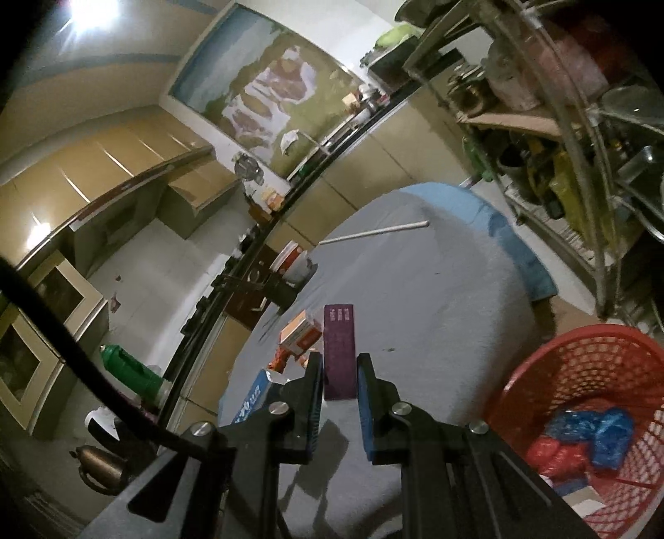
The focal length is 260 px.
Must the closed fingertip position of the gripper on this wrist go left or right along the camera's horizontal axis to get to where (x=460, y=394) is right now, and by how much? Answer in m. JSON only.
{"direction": "right", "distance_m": 0.114}

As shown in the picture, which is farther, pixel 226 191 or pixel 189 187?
pixel 226 191

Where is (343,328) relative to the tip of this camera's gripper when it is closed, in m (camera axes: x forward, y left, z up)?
(-0.010, -0.002, 0.020)

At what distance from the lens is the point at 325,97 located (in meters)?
1.621

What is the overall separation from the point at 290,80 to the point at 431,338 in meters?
2.252

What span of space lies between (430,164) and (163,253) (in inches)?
74.89

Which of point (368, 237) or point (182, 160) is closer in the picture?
point (368, 237)

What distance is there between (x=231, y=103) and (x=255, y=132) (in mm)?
382

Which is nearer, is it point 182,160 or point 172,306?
point 172,306

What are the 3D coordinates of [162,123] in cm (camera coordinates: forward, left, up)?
(147.1, 153.1, 148.2)

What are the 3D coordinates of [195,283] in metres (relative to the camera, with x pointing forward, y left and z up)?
(1.601, 0.991, 0.062)

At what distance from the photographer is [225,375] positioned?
34.62 inches

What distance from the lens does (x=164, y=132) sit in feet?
4.770

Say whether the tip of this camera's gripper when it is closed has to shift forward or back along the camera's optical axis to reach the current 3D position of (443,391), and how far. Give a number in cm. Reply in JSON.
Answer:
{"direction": "forward", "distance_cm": 9.2}

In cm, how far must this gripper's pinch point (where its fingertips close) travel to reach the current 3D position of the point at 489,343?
17.0

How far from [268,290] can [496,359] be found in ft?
2.121

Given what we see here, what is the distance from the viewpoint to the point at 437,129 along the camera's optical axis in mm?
1234

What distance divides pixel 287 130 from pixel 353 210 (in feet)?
3.234

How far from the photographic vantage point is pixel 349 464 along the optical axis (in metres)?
0.243

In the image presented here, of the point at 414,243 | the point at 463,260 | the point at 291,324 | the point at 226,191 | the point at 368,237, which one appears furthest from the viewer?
the point at 226,191

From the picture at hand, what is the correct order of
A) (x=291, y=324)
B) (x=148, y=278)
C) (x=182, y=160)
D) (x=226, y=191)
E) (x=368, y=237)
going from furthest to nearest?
(x=226, y=191), (x=182, y=160), (x=148, y=278), (x=368, y=237), (x=291, y=324)

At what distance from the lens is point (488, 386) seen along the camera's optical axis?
0.202 m

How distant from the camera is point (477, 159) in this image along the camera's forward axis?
1237mm

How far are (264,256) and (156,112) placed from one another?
191.9 cm

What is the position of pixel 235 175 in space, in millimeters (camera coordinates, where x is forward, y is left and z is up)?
(2065, 946, 1092)

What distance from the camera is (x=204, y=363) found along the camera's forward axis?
84.4cm

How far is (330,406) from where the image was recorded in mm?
337
